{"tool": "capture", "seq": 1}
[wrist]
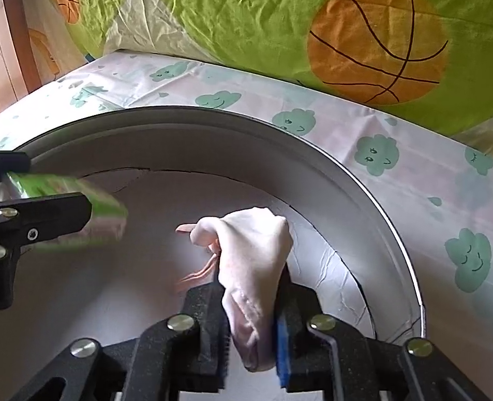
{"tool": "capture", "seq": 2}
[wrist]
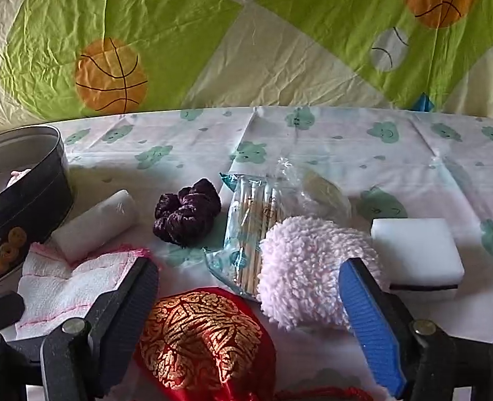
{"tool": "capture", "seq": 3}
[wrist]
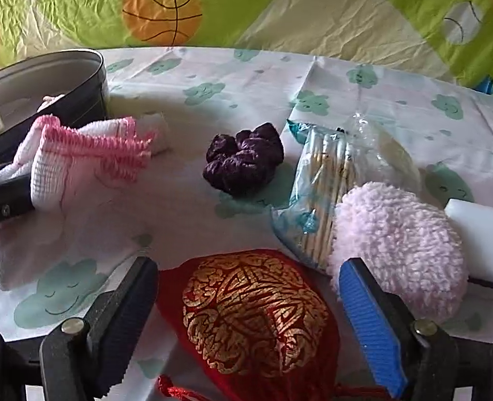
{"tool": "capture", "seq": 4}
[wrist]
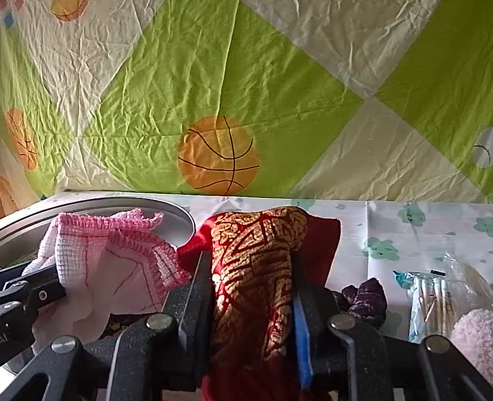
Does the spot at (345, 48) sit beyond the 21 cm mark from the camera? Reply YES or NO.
YES.
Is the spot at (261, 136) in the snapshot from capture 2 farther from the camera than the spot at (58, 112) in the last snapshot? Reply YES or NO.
NO.
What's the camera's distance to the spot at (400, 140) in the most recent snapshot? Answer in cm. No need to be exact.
Roughly 45 cm.
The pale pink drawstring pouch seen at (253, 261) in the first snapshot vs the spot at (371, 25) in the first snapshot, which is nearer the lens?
The pale pink drawstring pouch seen at (253, 261) in the first snapshot.
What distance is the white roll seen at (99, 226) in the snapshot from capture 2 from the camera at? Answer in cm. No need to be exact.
Roughly 24 cm.
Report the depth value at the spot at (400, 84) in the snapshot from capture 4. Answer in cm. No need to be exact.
Roughly 41 cm.
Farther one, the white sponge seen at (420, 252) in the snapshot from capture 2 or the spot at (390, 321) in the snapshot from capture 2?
The white sponge seen at (420, 252) in the snapshot from capture 2.
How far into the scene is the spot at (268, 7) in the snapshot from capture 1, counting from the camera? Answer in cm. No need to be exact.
Roughly 29 cm.
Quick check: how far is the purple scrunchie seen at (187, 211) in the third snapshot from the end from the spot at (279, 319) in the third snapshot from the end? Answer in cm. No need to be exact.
Roughly 11 cm.
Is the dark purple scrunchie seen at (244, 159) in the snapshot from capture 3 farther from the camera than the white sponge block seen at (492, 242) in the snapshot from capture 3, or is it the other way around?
The dark purple scrunchie.
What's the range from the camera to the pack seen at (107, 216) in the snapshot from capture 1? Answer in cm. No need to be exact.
Roughly 15 cm.
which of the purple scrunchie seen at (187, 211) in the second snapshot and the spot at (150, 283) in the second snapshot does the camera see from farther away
The purple scrunchie seen at (187, 211) in the second snapshot.
